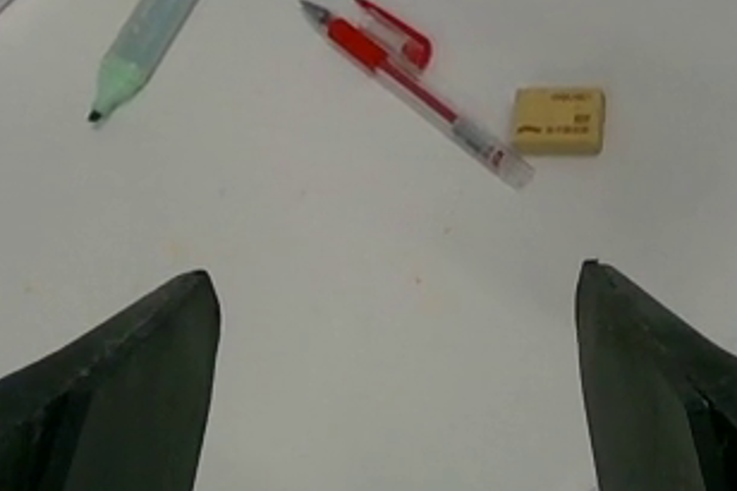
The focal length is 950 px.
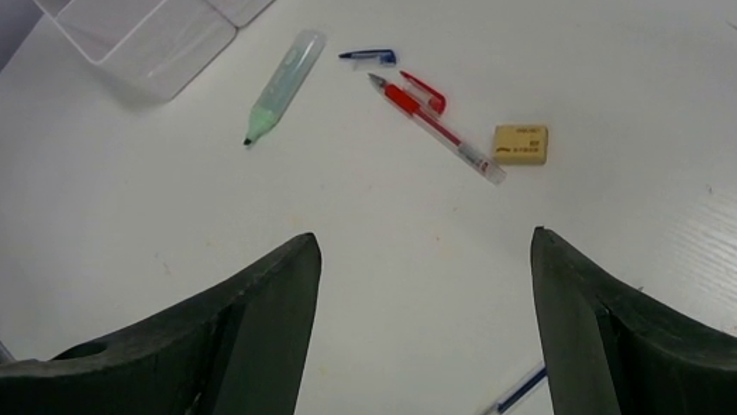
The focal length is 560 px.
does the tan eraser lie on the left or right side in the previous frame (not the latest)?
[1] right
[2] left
[1]
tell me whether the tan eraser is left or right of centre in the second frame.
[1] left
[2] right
[2]
